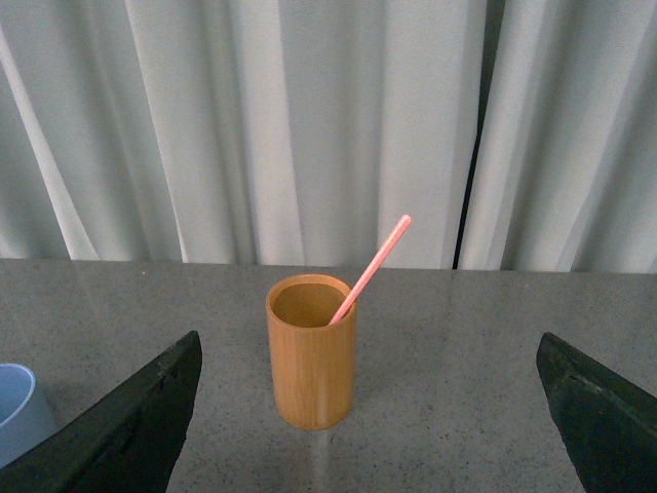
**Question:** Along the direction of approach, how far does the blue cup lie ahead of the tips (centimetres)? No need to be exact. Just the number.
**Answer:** 12

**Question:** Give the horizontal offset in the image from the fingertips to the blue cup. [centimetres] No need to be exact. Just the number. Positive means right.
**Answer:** -23

